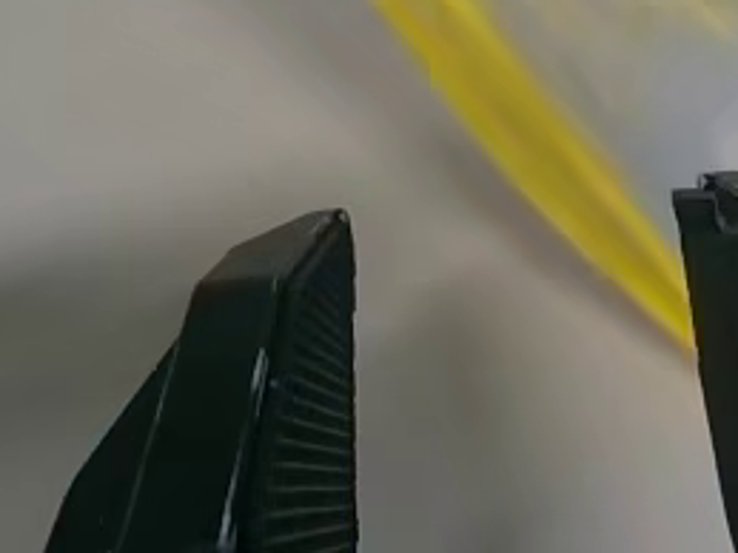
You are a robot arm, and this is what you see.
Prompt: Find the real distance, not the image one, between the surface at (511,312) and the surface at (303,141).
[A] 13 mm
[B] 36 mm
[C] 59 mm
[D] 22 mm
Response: [B] 36 mm

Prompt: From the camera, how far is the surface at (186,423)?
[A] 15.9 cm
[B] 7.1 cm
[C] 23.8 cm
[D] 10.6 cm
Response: [B] 7.1 cm

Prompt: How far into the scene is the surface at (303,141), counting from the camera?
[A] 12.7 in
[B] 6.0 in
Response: [B] 6.0 in

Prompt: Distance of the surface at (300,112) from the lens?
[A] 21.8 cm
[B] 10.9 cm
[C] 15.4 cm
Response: [C] 15.4 cm

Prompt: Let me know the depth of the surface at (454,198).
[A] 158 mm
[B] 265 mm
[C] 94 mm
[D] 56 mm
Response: [A] 158 mm

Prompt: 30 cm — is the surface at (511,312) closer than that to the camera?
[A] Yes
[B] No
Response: [A] Yes

